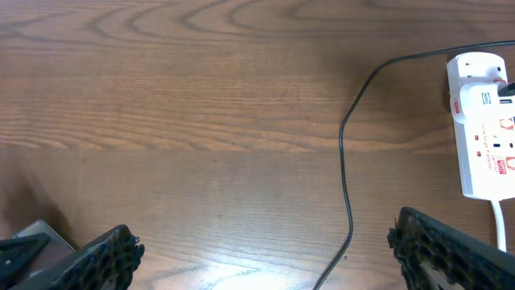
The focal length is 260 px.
Query: side-to-side offset of the charger located at (x=481, y=92) from fingertips
Result: right 284 mm
Query: How far away along the pointing direction is the charger located at (x=481, y=92) from the gripper fingertips?
Result: 254 mm
